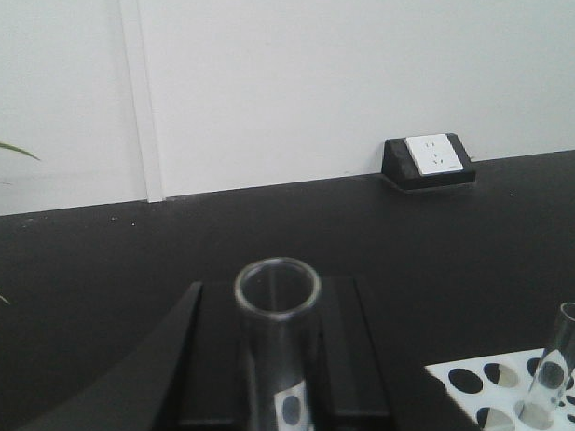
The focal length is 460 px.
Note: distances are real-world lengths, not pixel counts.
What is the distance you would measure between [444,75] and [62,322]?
0.738 meters

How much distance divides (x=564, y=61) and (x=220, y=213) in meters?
0.736

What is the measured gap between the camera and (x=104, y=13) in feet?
2.104

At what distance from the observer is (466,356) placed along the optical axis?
1.603 feet

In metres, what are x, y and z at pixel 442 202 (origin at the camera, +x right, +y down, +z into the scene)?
(0.266, -0.023, 0.797)

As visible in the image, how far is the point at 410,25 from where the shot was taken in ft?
2.572

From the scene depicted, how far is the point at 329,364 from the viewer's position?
0.279 feet

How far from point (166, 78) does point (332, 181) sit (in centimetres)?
35.0

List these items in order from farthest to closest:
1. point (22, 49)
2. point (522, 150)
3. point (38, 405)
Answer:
point (522, 150)
point (22, 49)
point (38, 405)

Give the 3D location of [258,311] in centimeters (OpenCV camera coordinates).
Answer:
(-0.5, 1.8, 8.8)

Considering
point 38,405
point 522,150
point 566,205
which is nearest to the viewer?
point 38,405

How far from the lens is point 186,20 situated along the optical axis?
678mm

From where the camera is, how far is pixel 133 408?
0.229ft

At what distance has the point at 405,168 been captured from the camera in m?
0.837

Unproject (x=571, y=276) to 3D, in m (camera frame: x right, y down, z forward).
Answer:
(0.369, 0.080, 0.613)

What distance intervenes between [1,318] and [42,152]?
28.5cm

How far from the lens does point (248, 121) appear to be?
77.9 cm

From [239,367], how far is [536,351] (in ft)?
1.177

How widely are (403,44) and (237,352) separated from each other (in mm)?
806

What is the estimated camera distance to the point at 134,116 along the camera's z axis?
719 millimetres

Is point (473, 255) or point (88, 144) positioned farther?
point (88, 144)

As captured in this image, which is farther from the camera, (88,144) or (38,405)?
(88,144)
